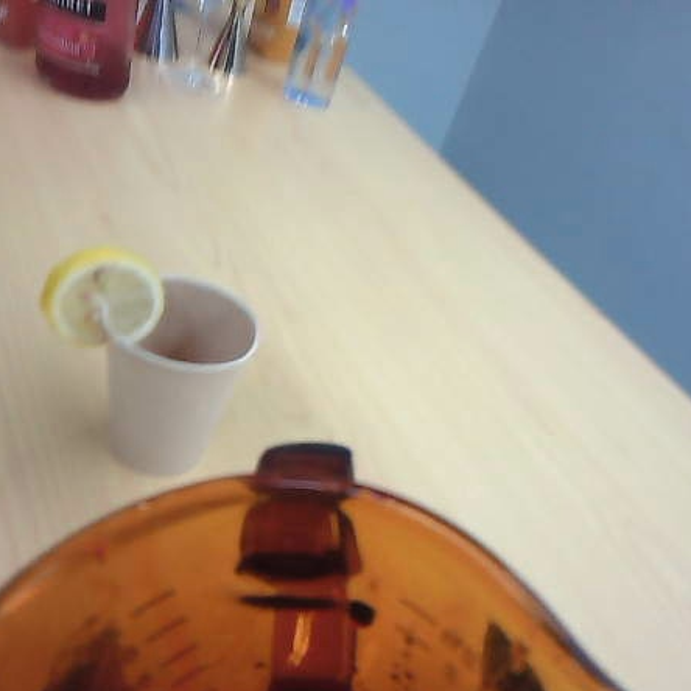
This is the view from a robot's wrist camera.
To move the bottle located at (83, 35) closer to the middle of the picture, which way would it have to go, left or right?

Right

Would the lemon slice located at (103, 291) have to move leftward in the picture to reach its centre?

No

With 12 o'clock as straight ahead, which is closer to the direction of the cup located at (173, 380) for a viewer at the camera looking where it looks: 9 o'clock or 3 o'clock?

9 o'clock

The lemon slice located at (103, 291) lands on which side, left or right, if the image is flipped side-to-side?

Right

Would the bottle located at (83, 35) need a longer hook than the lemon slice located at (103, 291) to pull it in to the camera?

Yes

